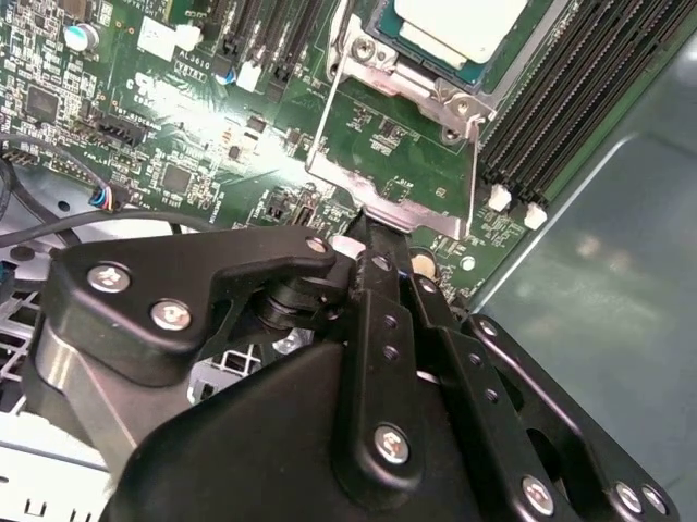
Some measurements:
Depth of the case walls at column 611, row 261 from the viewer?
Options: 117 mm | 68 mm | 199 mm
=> 199 mm
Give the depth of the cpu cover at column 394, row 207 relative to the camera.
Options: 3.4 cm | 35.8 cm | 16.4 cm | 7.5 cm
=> 16.4 cm
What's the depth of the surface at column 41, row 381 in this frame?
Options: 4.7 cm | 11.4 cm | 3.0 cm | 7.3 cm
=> 7.3 cm
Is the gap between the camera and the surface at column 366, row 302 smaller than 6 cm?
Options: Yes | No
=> No
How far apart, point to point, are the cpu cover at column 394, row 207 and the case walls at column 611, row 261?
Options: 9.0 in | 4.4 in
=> 4.4 in
